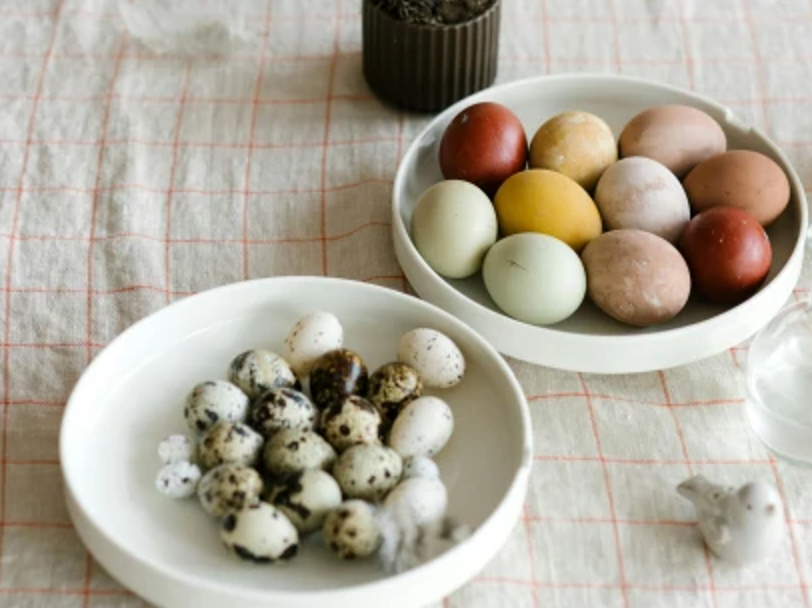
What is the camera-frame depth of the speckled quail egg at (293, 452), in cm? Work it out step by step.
Opposite edges: (260, 456), (335, 456)
Physical size across the view ≈ 4.3 cm
Size in the image = 335 - 260 = 75 px
Focal length ≈ 1520 px
Distance = focal length × physical size / size in the image = 1520 × 4.3 / 75 = 87.1 cm
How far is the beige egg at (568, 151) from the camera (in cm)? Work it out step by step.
Opposite edges: (537, 129), (615, 161)
Physical size across the view ≈ 6.2 cm
Size in the image = √((615 - 537)² + (161 - 129)²) = 84 px
Distance = focal length × physical size / size in the image = 1520 × 6.2 / 84 = 112.2 cm
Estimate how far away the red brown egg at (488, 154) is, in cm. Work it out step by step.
Opposite edges: (488, 101), (489, 195)
Physical size across the view ≈ 6.9 cm
Size in the image = √((489 - 488)² + (195 - 101)²) = 94 px
Distance = focal length × physical size / size in the image = 1520 × 6.9 / 94 = 111.6 cm
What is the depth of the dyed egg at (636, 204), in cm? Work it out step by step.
Opposite edges: (594, 198), (687, 198)
Physical size across the view ≈ 6.7 cm
Size in the image = 687 - 594 = 93 px
Distance = focal length × physical size / size in the image = 1520 × 6.7 / 93 = 109.5 cm
